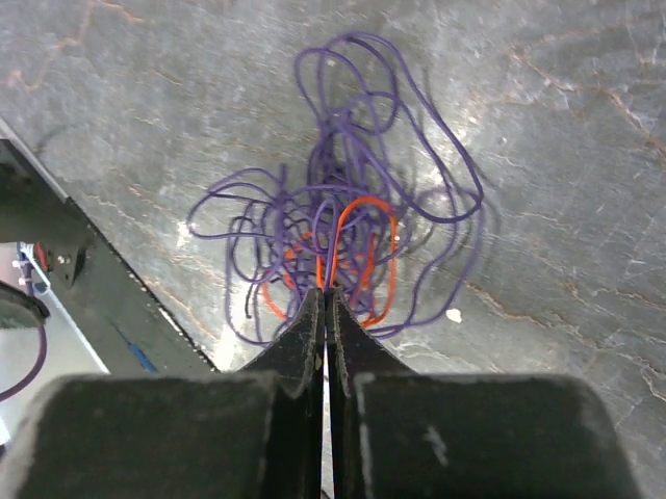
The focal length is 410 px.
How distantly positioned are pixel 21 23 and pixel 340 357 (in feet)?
1.628

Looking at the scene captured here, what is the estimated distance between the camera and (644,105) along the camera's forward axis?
0.135 m

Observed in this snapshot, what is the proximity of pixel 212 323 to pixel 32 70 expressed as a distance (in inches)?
12.86

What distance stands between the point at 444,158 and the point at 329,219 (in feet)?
0.218

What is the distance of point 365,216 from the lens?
198 millimetres

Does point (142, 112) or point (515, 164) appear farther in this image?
point (142, 112)

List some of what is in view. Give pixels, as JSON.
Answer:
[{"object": "orange-red cable", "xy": [370, 260]}]

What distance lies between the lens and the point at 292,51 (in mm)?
213

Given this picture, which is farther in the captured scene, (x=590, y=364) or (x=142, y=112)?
(x=142, y=112)

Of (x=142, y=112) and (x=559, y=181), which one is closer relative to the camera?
(x=559, y=181)

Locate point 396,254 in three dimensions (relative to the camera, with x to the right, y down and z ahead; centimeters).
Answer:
(3.2, 0.2, 19.6)

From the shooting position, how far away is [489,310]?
17.5 cm

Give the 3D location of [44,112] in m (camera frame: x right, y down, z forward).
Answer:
(-0.281, -0.135, 0.394)

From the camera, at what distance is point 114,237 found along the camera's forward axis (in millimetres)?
351

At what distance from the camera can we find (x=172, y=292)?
0.312 m

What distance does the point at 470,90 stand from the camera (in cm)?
16.6

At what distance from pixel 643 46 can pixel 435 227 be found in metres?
0.094

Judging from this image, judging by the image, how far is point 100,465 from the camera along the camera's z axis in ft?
0.099
